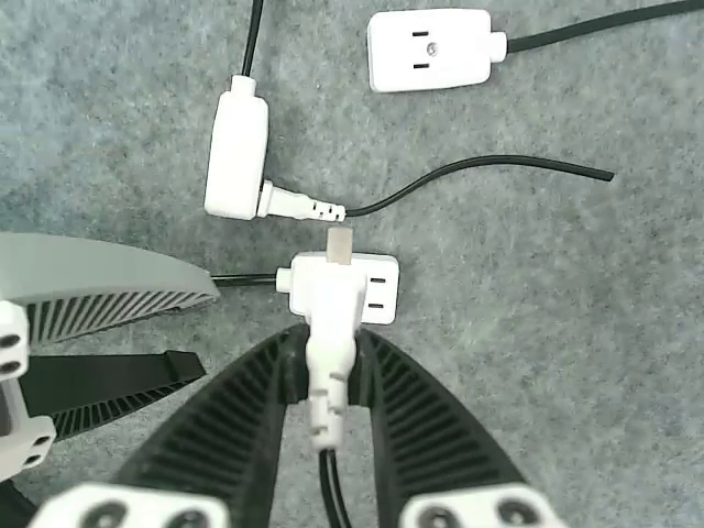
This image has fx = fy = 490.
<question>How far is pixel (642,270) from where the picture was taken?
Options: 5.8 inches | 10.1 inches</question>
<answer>10.1 inches</answer>
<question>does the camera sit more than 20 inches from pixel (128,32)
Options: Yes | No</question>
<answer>No</answer>
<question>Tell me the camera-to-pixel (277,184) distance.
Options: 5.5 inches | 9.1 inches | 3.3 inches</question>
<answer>9.1 inches</answer>
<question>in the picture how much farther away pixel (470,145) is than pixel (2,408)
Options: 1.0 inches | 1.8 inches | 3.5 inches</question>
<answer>3.5 inches</answer>
